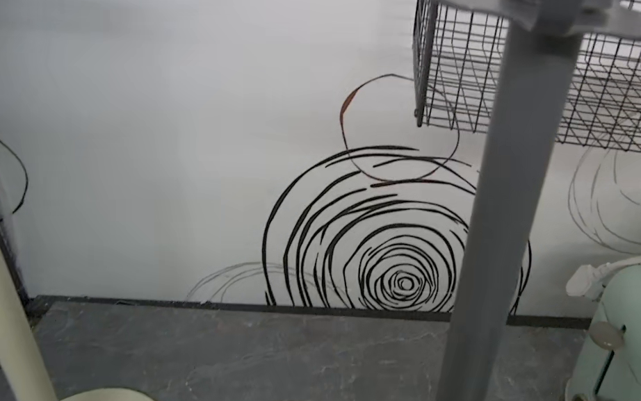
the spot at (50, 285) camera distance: 25 inches.
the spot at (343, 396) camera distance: 19 inches.
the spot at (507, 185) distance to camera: 5 inches.
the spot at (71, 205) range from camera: 23 inches.
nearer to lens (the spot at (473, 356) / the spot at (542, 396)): The spot at (473, 356).
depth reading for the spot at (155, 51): 18 inches.
